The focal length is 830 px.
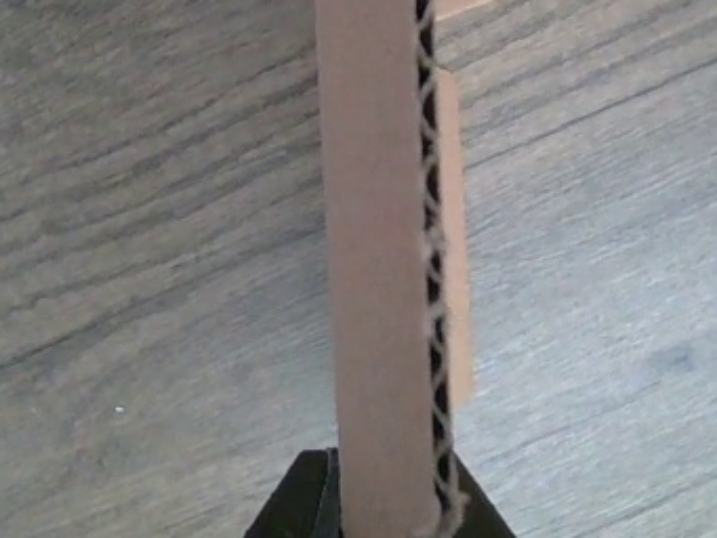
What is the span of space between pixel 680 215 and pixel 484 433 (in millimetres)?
101

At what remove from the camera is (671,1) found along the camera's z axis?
261mm

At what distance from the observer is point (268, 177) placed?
0.891ft

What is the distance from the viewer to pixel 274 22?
10.27 inches

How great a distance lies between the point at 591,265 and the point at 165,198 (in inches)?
5.71

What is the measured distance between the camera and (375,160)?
7.2cm

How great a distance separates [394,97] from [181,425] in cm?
23.9

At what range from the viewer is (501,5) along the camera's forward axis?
0.261 metres

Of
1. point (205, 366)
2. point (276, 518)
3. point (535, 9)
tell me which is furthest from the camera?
point (205, 366)

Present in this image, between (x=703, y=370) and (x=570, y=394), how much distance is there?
0.047 meters

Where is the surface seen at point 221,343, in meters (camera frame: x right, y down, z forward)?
(-0.046, 0.025, 0.283)

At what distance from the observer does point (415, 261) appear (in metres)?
0.067

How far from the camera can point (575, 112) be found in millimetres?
268

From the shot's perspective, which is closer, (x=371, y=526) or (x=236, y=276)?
(x=371, y=526)

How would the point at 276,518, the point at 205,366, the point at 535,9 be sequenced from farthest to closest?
1. the point at 205,366
2. the point at 535,9
3. the point at 276,518

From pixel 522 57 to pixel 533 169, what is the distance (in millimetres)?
37

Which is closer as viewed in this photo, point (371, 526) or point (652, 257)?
point (371, 526)

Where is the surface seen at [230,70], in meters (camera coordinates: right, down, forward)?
(-0.042, -0.065, 0.264)

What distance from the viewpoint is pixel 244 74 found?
264mm

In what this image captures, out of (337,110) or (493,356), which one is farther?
(493,356)

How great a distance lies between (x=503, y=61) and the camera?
0.867 feet

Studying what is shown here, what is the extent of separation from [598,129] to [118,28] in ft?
0.526

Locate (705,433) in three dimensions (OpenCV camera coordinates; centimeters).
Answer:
(12.2, 5.8, 29.3)
